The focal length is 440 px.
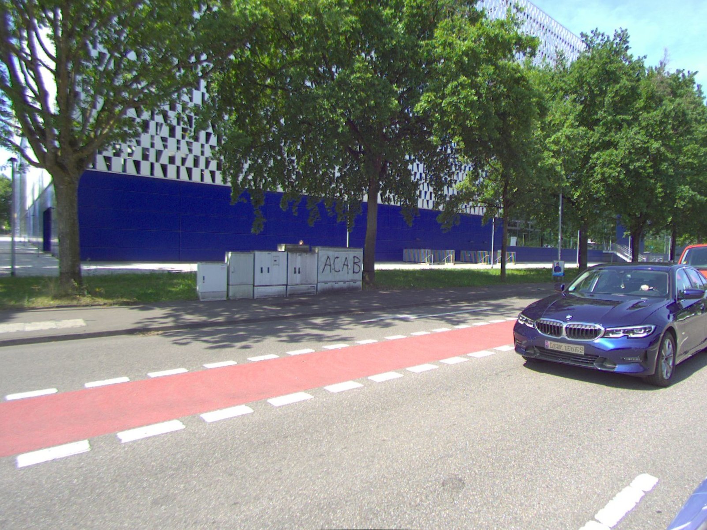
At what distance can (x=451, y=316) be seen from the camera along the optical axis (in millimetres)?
11364

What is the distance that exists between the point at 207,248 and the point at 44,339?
20187 millimetres

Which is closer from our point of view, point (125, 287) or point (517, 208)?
point (125, 287)

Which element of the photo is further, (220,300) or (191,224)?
(191,224)

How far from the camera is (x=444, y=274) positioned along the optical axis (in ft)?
81.4

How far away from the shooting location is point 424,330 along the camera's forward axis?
909 cm

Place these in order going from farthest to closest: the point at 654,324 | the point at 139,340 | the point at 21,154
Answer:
the point at 21,154, the point at 139,340, the point at 654,324

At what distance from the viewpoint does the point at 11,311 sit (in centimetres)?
1025

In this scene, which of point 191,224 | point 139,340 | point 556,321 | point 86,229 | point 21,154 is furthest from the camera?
point 191,224

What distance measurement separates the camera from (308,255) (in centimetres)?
1507

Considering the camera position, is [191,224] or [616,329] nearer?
[616,329]

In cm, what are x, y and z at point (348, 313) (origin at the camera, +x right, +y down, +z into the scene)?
(-14, 129, 1208)

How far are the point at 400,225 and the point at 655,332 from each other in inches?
1316

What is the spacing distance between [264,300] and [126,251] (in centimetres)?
1544

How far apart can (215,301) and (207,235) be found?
1606 cm

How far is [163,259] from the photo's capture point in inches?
1033

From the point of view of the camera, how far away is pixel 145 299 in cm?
1225

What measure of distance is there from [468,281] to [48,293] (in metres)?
16.6

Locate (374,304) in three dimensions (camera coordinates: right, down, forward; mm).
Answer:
(639, 1155, 13312)

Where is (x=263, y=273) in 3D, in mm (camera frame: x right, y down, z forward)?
(-2872, 258, 14067)

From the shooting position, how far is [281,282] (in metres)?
14.5

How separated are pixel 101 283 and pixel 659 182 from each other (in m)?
29.9

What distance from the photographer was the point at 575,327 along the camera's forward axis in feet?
17.2
